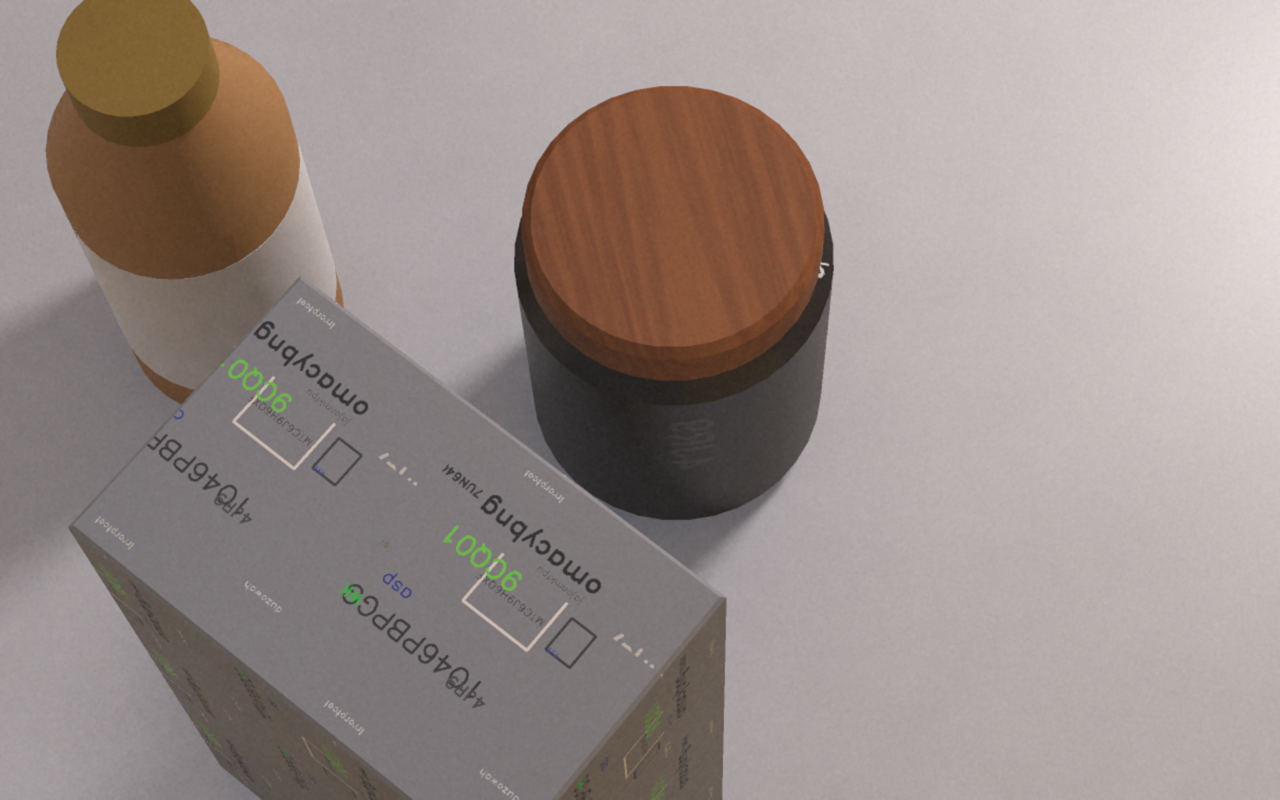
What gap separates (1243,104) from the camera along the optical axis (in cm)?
68.7

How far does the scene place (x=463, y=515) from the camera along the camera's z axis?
47.8 centimetres

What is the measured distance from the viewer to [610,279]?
1.860ft

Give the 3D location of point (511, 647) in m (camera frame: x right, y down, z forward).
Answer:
(-0.021, 0.041, 0.469)

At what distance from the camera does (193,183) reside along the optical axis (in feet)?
1.863

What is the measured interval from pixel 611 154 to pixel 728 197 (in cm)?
2.6

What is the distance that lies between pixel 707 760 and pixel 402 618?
0.350 feet

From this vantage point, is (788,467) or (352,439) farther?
(788,467)

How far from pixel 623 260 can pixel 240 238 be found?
8.1cm

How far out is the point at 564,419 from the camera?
613mm

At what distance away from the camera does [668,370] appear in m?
0.568

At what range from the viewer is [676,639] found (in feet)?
1.539

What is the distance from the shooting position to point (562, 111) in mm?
690

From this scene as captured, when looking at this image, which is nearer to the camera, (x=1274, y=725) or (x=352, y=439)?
(x=352, y=439)

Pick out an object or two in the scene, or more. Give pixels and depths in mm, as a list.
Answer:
- bottle (180, 183): 567 mm

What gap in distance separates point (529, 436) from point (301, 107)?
10.4cm

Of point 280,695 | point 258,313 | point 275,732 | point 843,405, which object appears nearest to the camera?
point 280,695

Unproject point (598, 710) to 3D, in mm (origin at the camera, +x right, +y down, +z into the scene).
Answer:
(-7, 51, 465)
